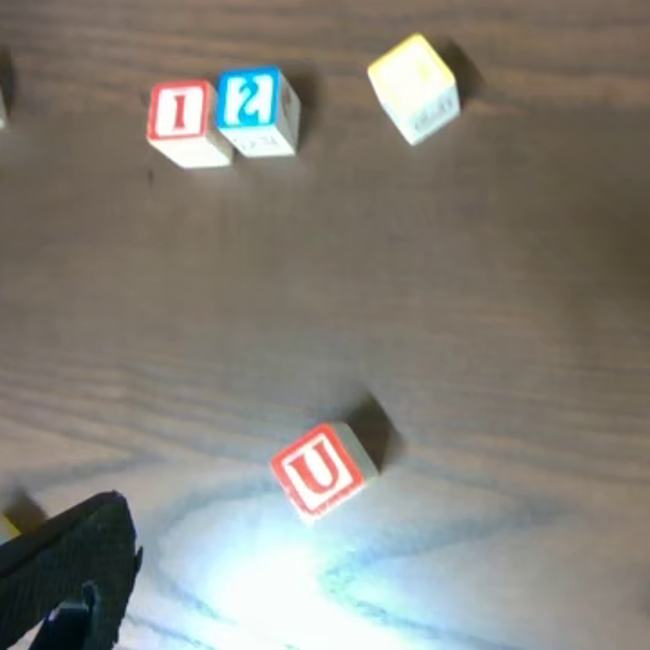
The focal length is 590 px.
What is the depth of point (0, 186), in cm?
32.6
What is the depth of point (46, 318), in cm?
30.7
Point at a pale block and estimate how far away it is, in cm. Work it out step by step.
Pixel: (185, 136)
Edges: (190, 80), (190, 167)
Apparent size = 167 - 80 = 87 px
Real size ≈ 4.2 cm
Depth = focal length * real size / apparent size = 590 * 4.2 / 87 = 28.5 cm
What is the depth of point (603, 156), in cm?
27.1
